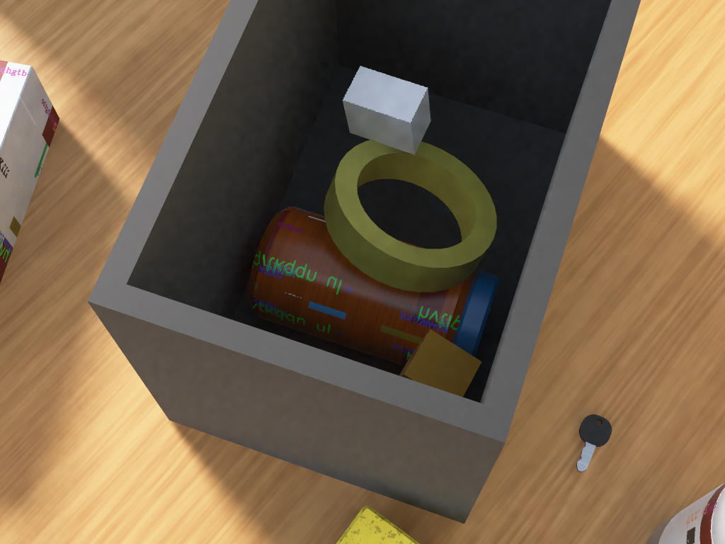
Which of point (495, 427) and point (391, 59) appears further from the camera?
point (391, 59)

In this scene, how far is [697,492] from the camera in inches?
26.88

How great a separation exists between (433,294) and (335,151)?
0.168 m

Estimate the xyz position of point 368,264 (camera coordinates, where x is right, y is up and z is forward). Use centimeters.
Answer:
(0.4, 0.4, 63.0)

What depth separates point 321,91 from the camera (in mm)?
768

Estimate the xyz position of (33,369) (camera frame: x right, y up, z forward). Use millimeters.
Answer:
(-217, -64, 716)

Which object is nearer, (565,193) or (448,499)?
(565,193)

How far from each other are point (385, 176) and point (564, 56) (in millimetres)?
139

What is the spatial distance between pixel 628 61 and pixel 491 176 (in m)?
0.143

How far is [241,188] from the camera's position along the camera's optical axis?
0.643 m

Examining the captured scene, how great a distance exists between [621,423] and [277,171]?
278 mm

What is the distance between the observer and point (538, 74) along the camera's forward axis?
0.722m

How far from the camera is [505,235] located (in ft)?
2.449

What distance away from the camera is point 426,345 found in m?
0.626

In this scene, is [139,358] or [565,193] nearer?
[565,193]

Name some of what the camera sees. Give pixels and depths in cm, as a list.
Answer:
- key (592,438): 69.2 cm

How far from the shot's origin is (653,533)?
0.667m

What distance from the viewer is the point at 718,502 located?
1.736ft
